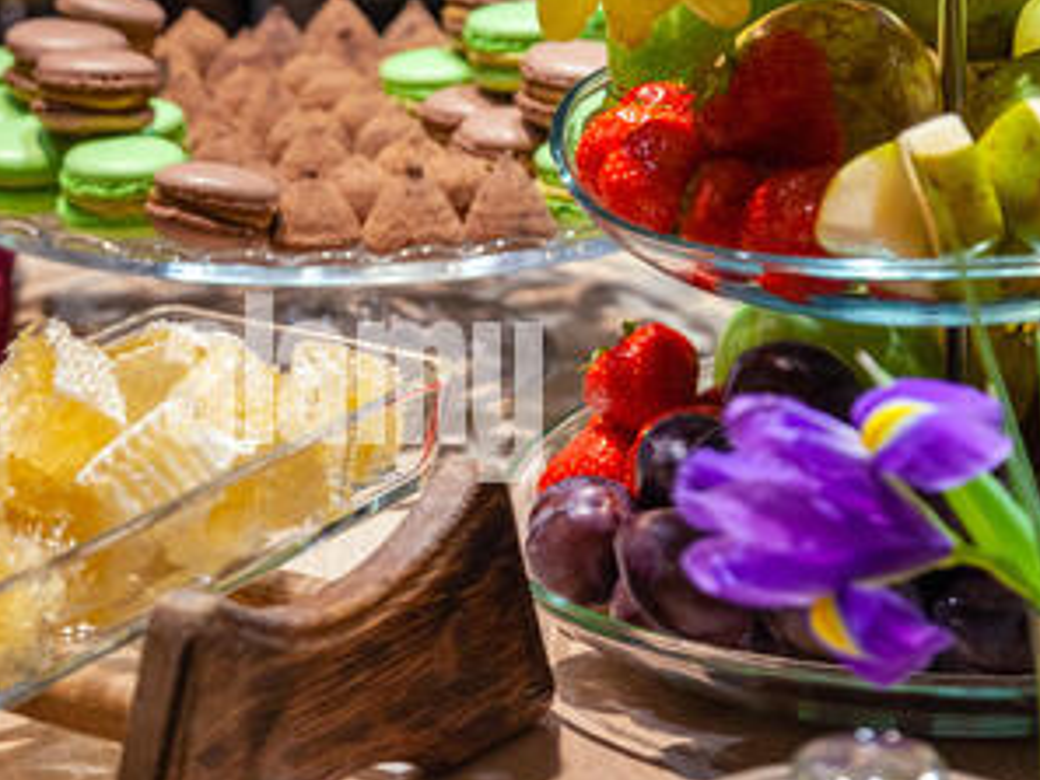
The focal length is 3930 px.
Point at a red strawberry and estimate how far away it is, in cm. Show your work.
Pixel: (775, 106)
Opposite edges: (705, 134), (831, 82)
Span in the image = √((831 − 705)² + (134 − 82)²) = 136 px
True span ≈ 4.3 cm
Depth = focal length × true span ÷ span in the image = 3930 × 4.3 ÷ 136 = 124.3 cm
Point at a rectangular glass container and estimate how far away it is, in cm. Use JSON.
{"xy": [26, 603], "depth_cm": 114.1}
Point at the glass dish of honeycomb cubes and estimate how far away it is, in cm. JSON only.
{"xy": [26, 512], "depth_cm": 119.9}
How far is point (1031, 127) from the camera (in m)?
1.19
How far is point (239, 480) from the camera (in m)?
1.20
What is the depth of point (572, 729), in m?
1.27
